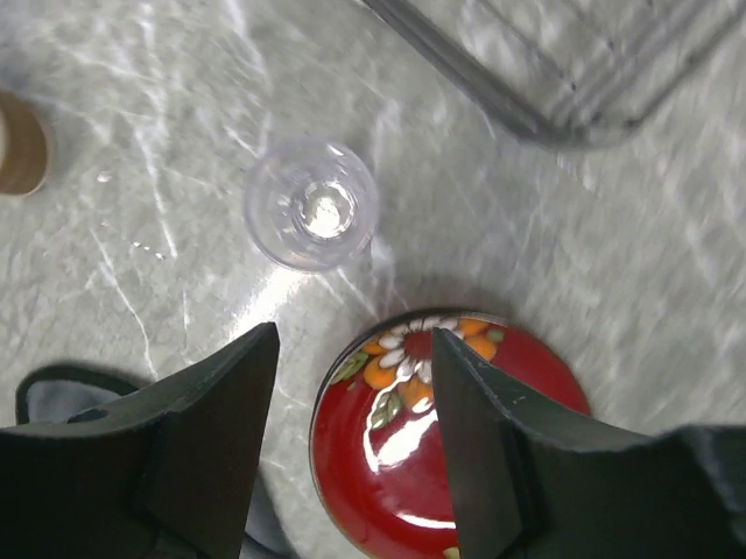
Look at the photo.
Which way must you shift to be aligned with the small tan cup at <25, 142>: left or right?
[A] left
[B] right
A
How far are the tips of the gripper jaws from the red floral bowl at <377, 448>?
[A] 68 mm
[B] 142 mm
B
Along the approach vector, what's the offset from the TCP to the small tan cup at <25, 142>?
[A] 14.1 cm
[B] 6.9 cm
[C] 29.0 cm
A
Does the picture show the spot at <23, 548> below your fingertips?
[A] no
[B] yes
B
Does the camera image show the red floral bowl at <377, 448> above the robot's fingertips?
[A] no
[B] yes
A
